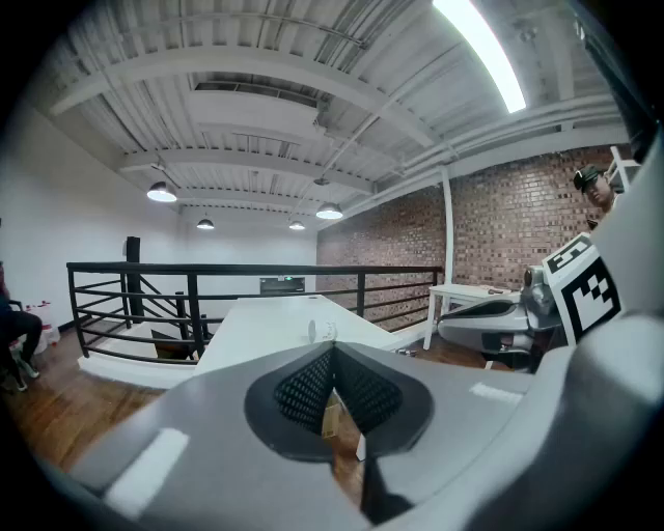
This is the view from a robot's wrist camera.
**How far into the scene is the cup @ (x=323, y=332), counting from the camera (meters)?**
About 0.45 m.

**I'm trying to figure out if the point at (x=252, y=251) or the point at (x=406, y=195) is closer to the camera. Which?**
The point at (x=406, y=195).

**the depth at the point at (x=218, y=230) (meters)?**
About 4.94 m.

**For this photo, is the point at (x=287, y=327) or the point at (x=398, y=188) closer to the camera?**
The point at (x=287, y=327).

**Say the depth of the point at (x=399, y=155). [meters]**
About 2.26 m.

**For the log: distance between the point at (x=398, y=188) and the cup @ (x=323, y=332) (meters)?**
About 3.18 m.

